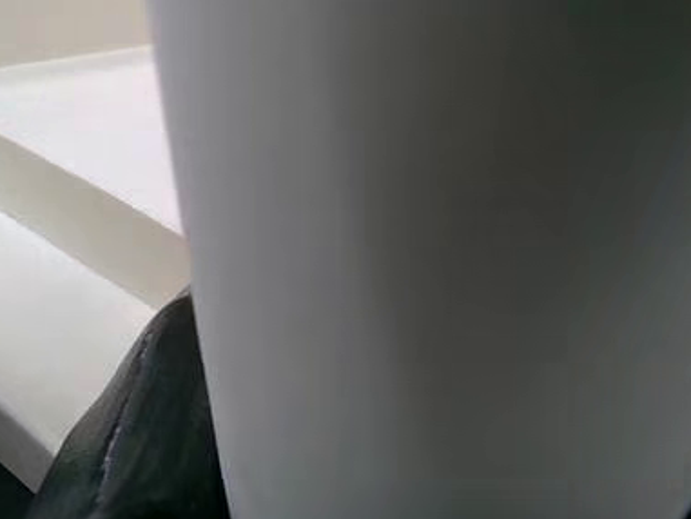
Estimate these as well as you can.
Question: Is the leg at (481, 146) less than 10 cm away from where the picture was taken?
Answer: yes

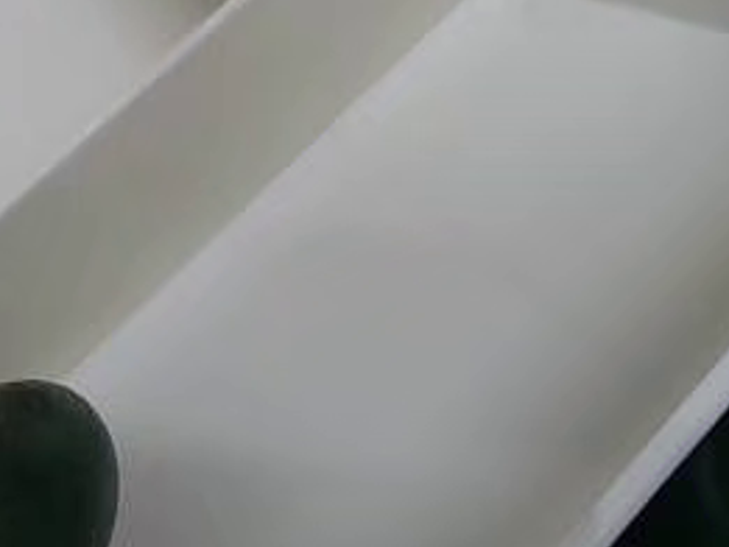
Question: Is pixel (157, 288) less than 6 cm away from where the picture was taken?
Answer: no

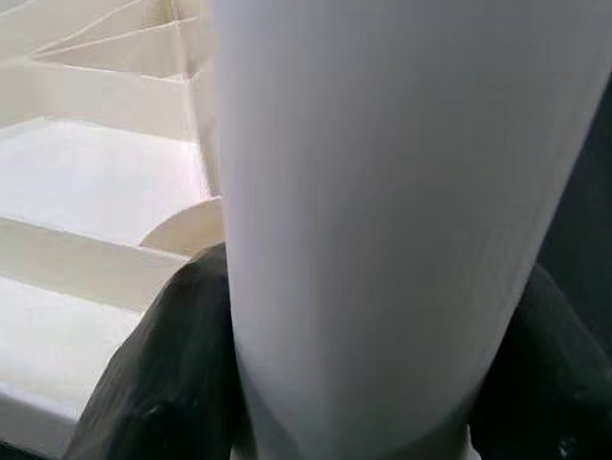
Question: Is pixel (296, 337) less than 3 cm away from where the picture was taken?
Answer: no

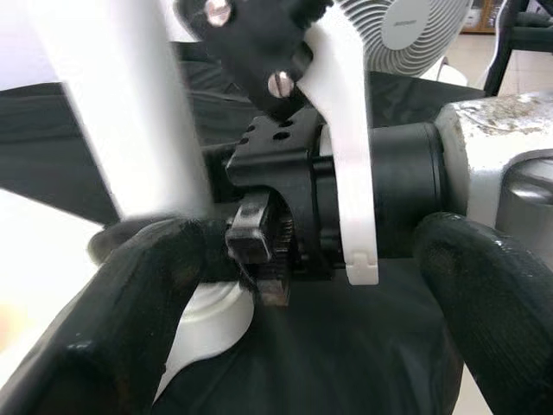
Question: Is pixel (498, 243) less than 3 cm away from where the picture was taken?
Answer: no

